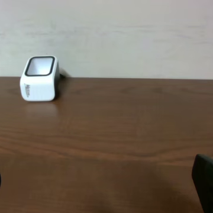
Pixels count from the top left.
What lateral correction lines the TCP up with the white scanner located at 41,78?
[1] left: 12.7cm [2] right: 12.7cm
[1] left: 12.7cm
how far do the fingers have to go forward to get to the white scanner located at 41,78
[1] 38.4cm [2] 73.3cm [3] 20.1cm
[1] 38.4cm
